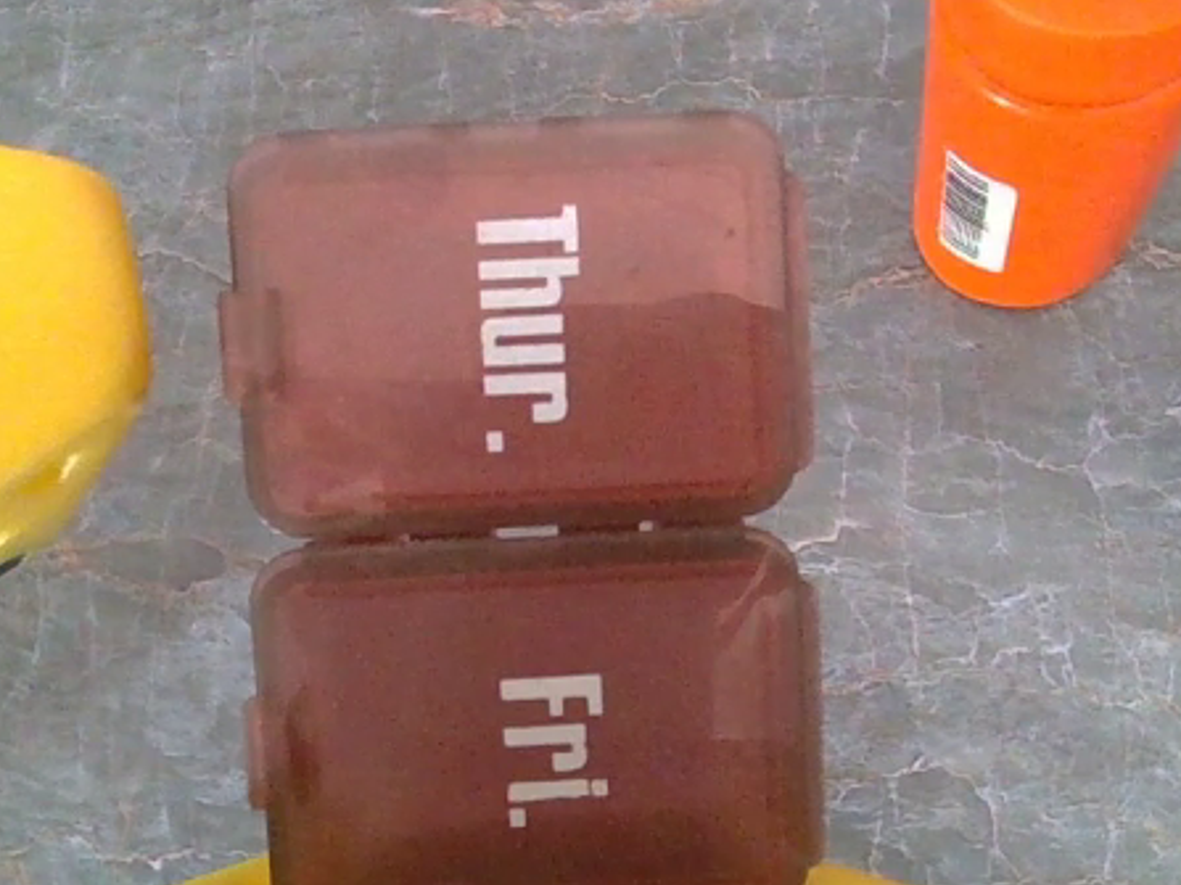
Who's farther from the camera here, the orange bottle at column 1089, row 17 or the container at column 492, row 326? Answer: Out of the orange bottle at column 1089, row 17 and the container at column 492, row 326, the one further from the camera is the orange bottle.
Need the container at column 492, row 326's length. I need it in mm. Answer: At full length, the container at column 492, row 326 measures close to 40 mm.
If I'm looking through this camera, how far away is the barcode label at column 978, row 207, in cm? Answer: The range from the camera to the barcode label at column 978, row 207 is 21.2 cm.
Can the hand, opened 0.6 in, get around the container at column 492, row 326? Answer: No.
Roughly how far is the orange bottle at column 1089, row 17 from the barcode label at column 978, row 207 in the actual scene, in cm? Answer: The vector from the orange bottle at column 1089, row 17 to the barcode label at column 978, row 207 has a length of 5.9 cm.
